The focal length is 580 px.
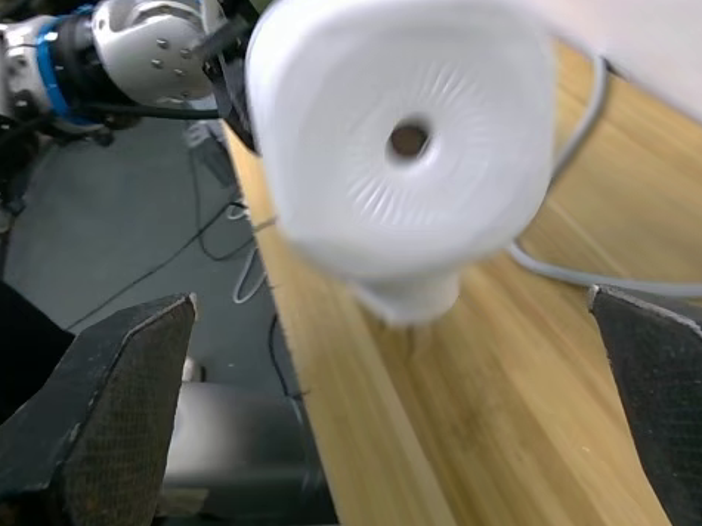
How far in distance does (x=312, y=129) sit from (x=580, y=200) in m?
0.300

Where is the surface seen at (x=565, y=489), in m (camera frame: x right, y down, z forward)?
(0.094, 0.100, 0.253)

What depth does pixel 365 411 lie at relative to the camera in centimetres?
31.9

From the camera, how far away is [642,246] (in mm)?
319

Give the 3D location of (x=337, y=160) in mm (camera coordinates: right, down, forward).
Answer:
(-2, -18, 100)

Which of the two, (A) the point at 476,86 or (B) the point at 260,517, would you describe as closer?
(A) the point at 476,86

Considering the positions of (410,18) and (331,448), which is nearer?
(410,18)

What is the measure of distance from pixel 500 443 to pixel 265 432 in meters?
0.231

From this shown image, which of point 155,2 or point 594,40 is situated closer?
point 155,2

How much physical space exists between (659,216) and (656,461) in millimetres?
281

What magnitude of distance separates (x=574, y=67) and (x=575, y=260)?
0.190 meters

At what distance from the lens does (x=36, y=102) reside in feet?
0.988

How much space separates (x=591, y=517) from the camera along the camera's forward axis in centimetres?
24.3

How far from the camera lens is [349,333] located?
35.8 centimetres

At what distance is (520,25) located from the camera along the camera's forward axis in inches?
3.83

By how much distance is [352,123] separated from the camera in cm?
9.8

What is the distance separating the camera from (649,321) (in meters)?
0.086

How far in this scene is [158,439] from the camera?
8.5cm

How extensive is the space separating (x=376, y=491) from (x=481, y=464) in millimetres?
54

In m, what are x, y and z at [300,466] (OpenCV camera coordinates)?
(-0.039, 0.159, 0.451)

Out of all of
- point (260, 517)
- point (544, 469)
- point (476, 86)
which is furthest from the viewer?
point (260, 517)

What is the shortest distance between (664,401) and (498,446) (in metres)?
0.209

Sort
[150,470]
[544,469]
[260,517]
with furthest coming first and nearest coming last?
[260,517] > [544,469] > [150,470]
